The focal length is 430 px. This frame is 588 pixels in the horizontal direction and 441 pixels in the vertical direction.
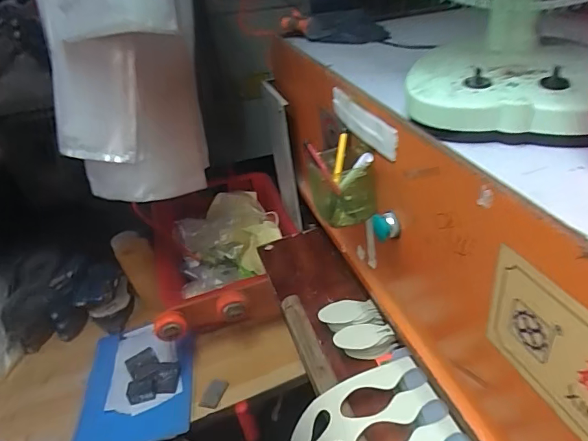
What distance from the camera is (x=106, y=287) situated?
46.26 inches

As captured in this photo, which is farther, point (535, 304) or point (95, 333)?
point (95, 333)

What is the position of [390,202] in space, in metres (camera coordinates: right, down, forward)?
(0.132, -0.024, 0.576)

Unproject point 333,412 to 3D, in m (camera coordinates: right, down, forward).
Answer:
(0.058, 0.274, 0.610)

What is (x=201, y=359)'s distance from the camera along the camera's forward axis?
1053mm

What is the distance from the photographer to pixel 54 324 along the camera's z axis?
111.2 centimetres

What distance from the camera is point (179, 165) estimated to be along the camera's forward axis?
0.830 meters

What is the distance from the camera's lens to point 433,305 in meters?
0.710

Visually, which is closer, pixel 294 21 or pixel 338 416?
pixel 338 416

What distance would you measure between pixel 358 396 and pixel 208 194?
92.9 cm

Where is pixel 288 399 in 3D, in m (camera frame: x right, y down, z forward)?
(-0.011, 0.557, 1.356)

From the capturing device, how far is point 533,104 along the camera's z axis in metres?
0.387

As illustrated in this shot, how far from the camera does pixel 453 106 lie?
422 millimetres

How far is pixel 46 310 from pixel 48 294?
0.147 ft

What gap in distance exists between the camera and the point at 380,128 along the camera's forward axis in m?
0.517

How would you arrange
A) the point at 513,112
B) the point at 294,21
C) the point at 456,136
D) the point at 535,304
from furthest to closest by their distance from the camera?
the point at 294,21 > the point at 456,136 > the point at 513,112 > the point at 535,304

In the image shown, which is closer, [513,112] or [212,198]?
[513,112]

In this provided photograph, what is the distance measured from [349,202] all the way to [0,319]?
1000 millimetres

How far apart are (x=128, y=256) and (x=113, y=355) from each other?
235 millimetres

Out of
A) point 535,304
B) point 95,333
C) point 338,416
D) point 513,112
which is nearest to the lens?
point 535,304

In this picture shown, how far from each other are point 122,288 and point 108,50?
0.722m

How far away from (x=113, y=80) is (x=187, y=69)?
235mm

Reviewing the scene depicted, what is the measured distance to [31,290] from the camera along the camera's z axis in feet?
4.066
